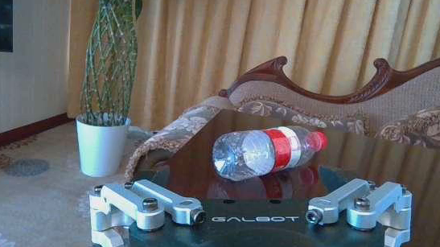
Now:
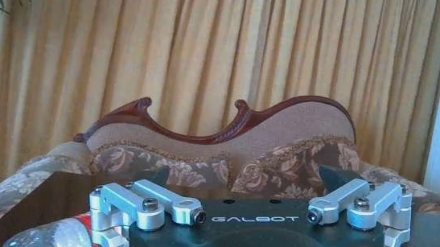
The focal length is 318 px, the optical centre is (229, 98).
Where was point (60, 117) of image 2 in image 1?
[205, 75]
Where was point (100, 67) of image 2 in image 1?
[238, 30]
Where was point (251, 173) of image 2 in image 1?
[390, 135]
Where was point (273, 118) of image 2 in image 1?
[418, 79]
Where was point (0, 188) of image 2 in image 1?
[173, 126]
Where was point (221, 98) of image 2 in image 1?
[357, 57]
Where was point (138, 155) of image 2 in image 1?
[276, 110]
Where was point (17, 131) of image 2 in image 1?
[173, 87]
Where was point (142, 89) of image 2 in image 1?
[276, 50]
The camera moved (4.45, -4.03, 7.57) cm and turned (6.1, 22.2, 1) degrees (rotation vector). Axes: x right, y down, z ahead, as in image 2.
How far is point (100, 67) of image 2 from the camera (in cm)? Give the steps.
In image 1: (238, 30)
Lens distortion: small
Corrected for the turn = (238, 30) rotated by (-6.1, -22.2, -1) degrees = (109, 63)
Parallax in x = 109 - 100 = 9 px, too small to triangulate
Estimated depth ~ 220.6 cm
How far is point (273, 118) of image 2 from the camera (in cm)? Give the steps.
In image 1: (418, 79)
Lens distortion: small
Corrected for the turn = (418, 79) rotated by (-6.1, -22.2, -1) degrees = (276, 112)
Parallax in y = 112 - 118 = -6 px, too small to triangulate
Estimated depth ~ 195.3 cm
